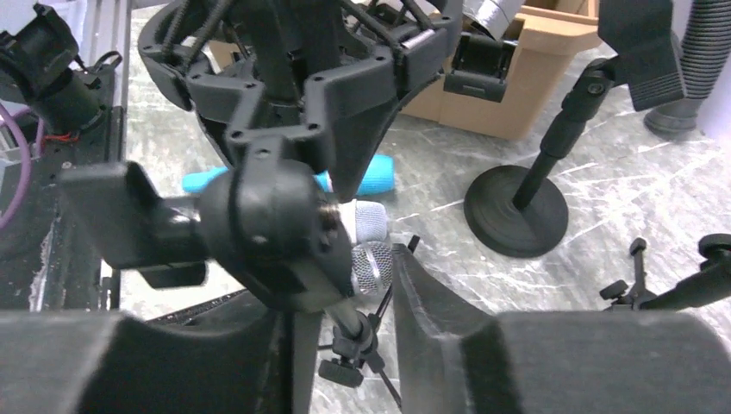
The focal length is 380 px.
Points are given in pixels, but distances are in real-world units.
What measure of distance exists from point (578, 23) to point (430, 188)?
8.19 inches

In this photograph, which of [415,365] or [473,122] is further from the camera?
[473,122]

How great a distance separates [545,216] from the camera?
1.284 feet

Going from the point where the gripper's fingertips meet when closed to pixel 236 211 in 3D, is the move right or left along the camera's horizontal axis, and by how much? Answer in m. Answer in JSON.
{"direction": "left", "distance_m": 0.021}

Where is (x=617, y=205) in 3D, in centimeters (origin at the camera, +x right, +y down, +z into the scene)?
(27.6, 0.0, 41.7)

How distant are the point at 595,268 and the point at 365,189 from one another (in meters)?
0.250

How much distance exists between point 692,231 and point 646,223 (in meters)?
0.048

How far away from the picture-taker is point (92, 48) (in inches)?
21.99

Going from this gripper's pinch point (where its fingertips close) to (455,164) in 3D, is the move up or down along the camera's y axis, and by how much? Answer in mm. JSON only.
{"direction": "up", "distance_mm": 68}

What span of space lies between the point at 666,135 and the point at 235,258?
56.2 centimetres

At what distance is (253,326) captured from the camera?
0.069m

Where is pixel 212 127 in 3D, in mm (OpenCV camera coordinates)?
(-85, -42, 198)

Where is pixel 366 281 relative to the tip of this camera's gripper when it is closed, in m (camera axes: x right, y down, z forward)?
(0.001, 0.049, 0.184)

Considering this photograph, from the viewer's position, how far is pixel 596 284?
1.218 feet

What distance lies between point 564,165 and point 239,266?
45.5cm

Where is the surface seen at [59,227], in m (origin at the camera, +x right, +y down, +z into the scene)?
(-0.343, 0.024, 0.404)

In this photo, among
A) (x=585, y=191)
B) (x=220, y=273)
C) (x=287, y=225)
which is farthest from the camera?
(x=585, y=191)

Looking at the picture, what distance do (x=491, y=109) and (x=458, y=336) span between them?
409 millimetres

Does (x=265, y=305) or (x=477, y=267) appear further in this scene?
(x=477, y=267)

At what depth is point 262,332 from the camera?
0.235ft

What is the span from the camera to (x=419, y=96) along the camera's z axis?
1.417 feet

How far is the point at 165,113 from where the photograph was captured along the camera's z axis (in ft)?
1.618

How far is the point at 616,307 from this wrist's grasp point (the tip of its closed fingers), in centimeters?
25.3

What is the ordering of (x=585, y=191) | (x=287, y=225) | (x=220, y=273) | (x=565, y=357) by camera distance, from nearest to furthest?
(x=565, y=357), (x=287, y=225), (x=220, y=273), (x=585, y=191)

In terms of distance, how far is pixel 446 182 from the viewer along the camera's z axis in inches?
17.12

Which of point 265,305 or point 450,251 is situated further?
point 450,251

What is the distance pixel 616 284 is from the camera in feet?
0.997
